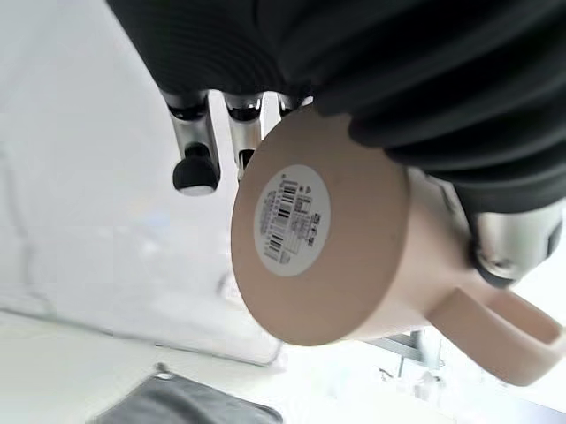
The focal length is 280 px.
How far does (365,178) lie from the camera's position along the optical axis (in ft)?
0.255

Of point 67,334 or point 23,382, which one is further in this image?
point 67,334

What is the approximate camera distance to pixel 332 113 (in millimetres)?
61

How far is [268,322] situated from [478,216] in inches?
2.99

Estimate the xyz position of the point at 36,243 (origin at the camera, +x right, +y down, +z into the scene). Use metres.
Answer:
(-0.465, 0.027, 0.506)

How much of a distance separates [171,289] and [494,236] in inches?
26.23

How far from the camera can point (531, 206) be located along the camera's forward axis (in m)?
0.061

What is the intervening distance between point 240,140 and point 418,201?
98 mm

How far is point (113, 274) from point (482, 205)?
26.03 inches

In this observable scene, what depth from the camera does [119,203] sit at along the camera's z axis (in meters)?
0.591

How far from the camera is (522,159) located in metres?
0.052

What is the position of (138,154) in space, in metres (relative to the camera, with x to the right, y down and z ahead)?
(-0.338, -0.167, 0.619)

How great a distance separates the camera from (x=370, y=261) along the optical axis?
7.6cm

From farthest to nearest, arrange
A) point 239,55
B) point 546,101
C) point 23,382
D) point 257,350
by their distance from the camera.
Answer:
1. point 257,350
2. point 23,382
3. point 239,55
4. point 546,101

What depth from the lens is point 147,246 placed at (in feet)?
2.018

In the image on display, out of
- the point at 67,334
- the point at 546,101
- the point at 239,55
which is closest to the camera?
the point at 546,101

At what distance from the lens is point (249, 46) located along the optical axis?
0.064m

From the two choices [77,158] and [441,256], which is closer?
[441,256]

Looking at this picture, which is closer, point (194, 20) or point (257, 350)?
point (194, 20)

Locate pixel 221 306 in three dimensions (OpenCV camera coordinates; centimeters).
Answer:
(-17.2, 19.8, 70.1)

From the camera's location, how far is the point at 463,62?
1.72 inches

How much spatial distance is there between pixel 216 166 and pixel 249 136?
0.023 metres

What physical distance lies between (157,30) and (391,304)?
89 millimetres
